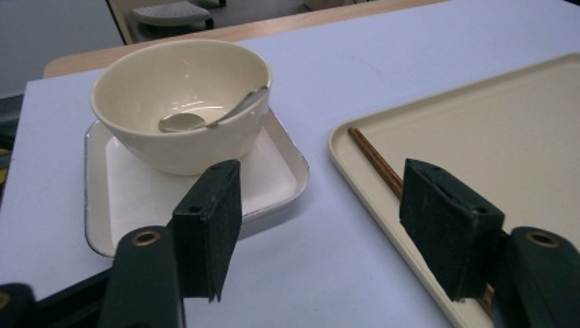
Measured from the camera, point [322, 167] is 24 centimeters away.
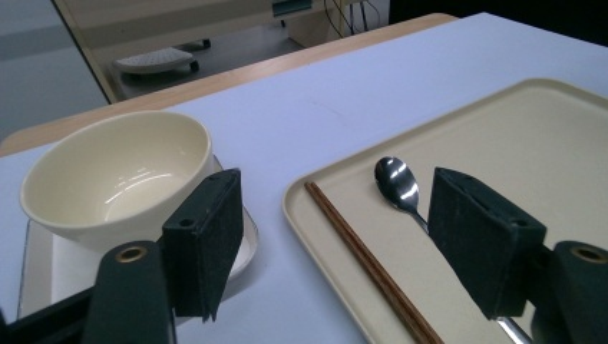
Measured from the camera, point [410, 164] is 29 centimeters away.
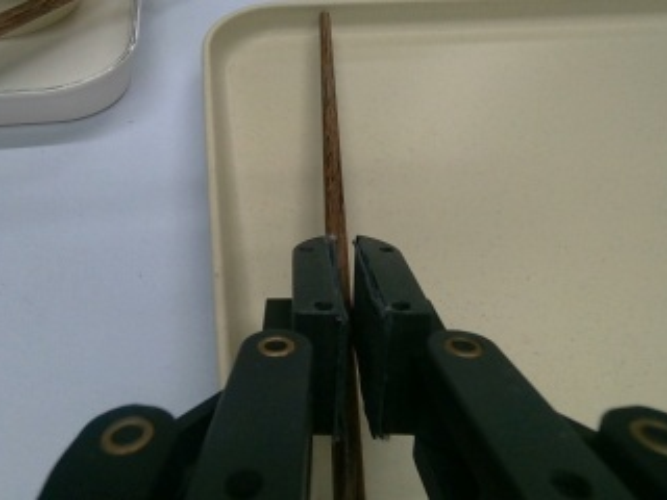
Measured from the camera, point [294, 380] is 6 centimeters away.
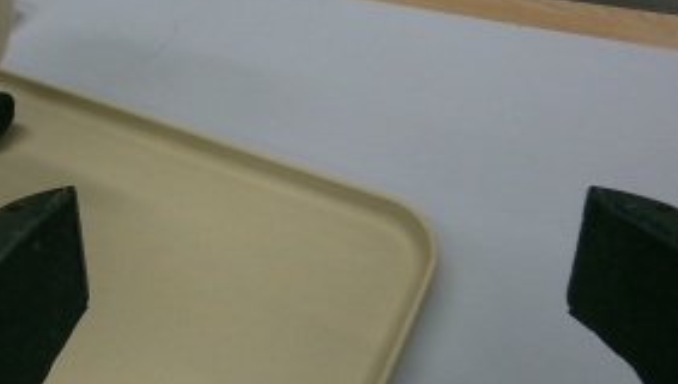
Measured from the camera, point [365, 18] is 41 centimeters away.
